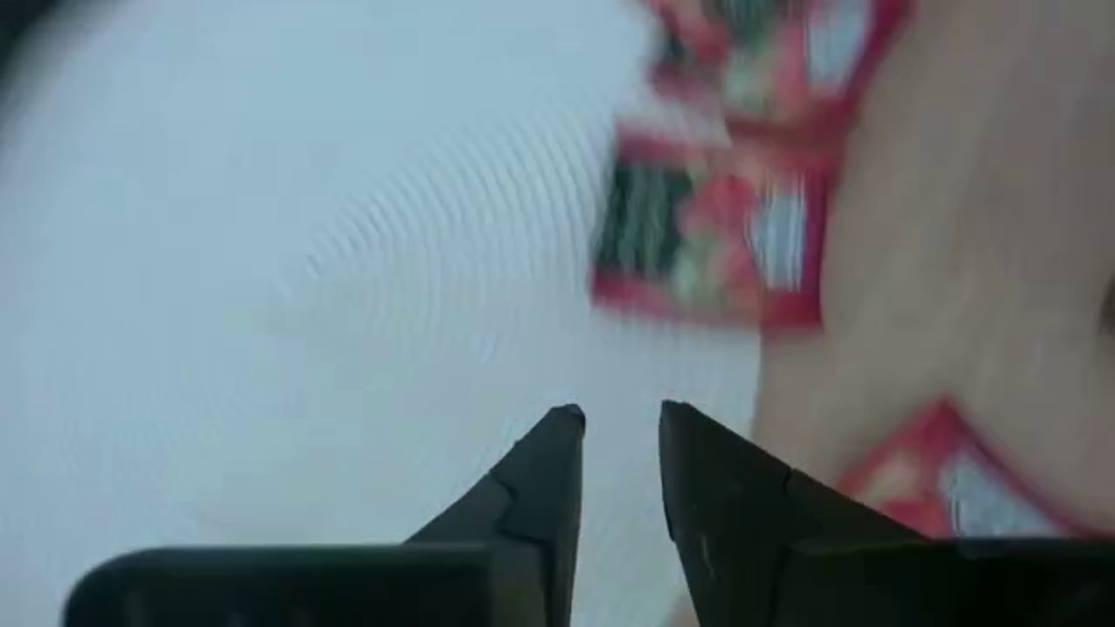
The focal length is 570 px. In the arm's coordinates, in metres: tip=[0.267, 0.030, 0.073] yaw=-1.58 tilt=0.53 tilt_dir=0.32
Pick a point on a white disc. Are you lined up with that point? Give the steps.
White disc: at (262, 296)
Going straight down, the gripper lands at: (638, 411)
Gap right in the picture ≈ -0.150 m
Gap up in the picture ≈ 0.046 m
Picture right, in the arm's axes = (cos(yaw), sin(yaw)) = (cos(-1.58), sin(-1.58)) = (-0.009, -1.000)
Picture up, in the arm's axes = (-sin(yaw), cos(yaw)) = (1.000, -0.009)
Move = gap right × picture right + gap up × picture up = -0.150 × (-0.009, -1.000) + 0.046 × (1.000, -0.009) = (0.047, 0.150) m
Target = tip + move = (0.267, 0.030) + (0.047, 0.150) = (0.314, 0.180) m
Distance to move = √(0.047² + 0.150²) = 0.157 m
Lined up (within 0.02 m)? 0.157 ≥ 0.02, so no
